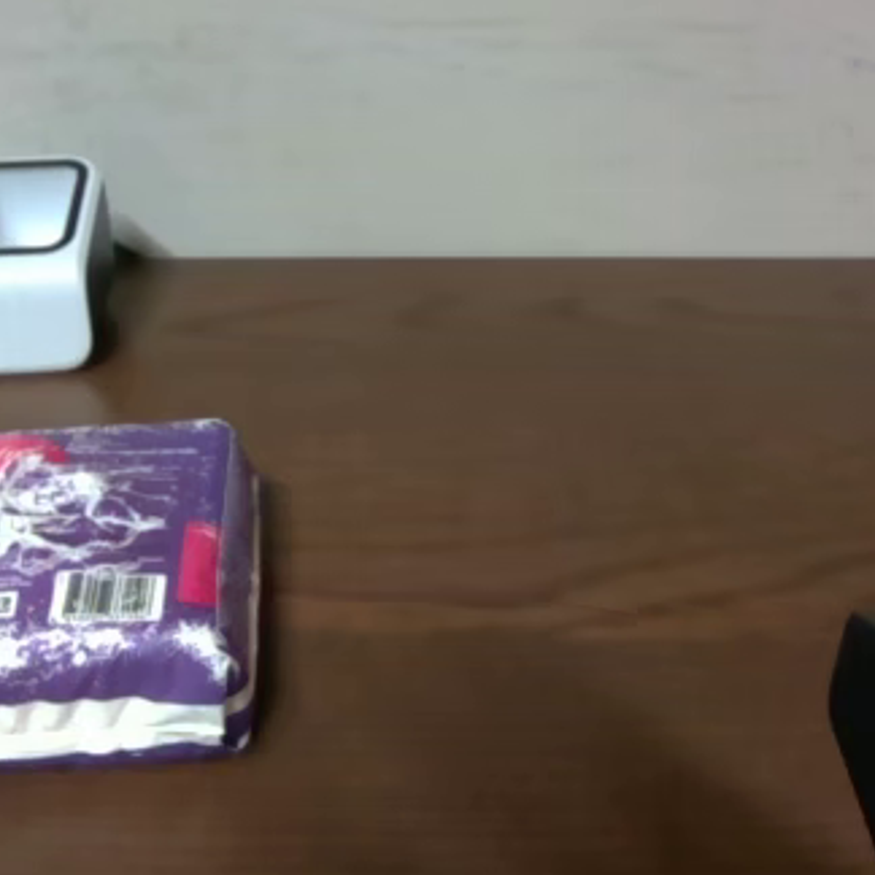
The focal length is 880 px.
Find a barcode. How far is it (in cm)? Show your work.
Position in the image: (98, 598)
Endpoints: (55, 596), (163, 596)
Span in the image = 163 - 55 = 108 px
Physical span ~ 3.1 cm
Depth = focal length * physical span / span in the image = 880 * 3.1 / 108 = 25.3 cm
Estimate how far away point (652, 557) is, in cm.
34.6
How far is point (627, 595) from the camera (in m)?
0.329
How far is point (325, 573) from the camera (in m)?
0.343
